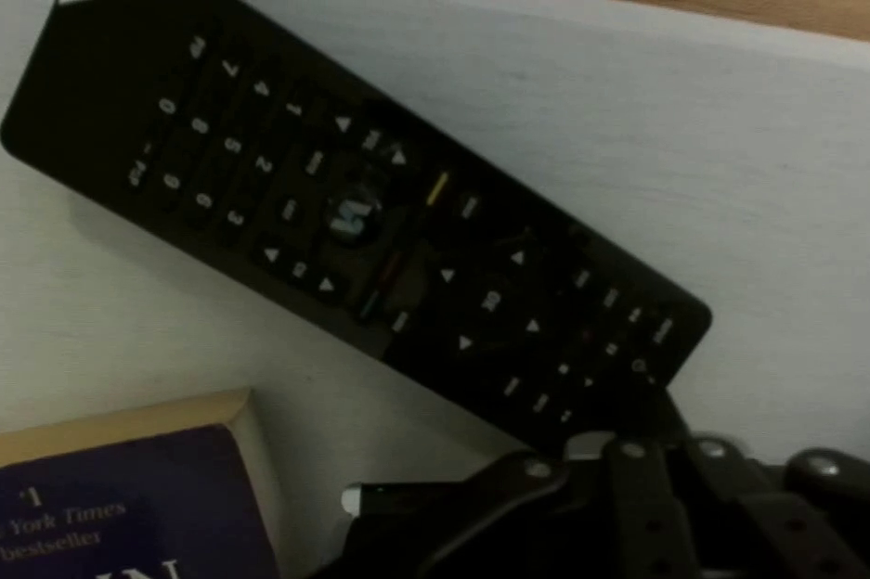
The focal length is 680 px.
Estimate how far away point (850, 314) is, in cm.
20.0
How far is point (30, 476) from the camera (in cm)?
16.5
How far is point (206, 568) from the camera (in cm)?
17.5
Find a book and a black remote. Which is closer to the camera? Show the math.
Book: pixel (98, 521), depth: about 16.9 cm
Black remote: pixel (186, 114), depth: about 14.7 cm
Compare the depths: 14.7 < 16.9
Closer: black remote
